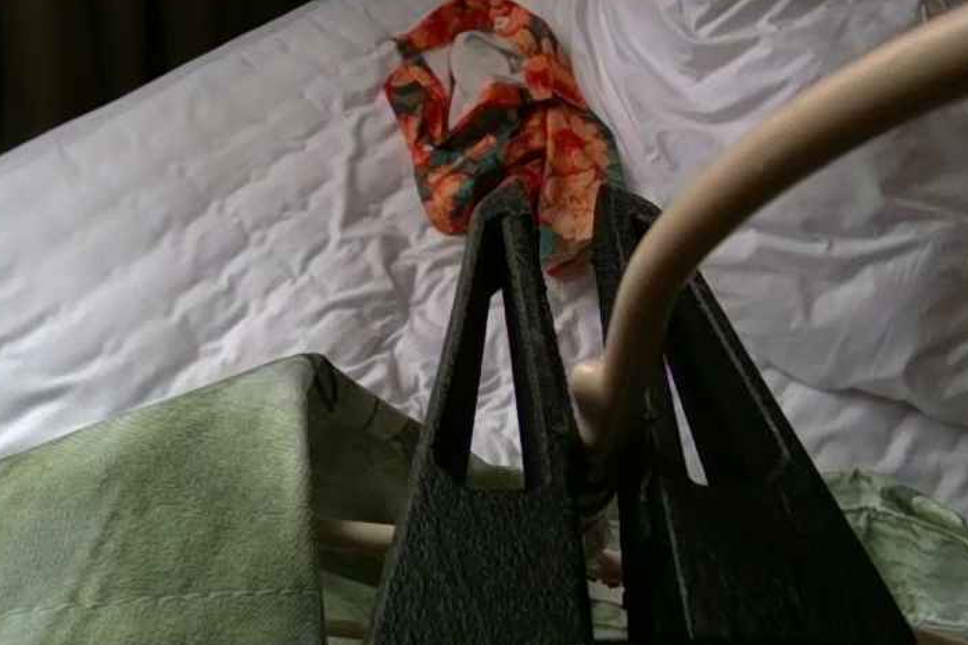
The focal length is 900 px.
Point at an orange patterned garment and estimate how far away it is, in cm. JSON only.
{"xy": [530, 136], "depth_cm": 103.0}
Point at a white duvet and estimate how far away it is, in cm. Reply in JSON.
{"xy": [956, 282], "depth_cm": 94.3}
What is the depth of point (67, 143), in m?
1.000
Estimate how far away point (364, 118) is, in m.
1.131
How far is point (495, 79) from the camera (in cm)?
102.8
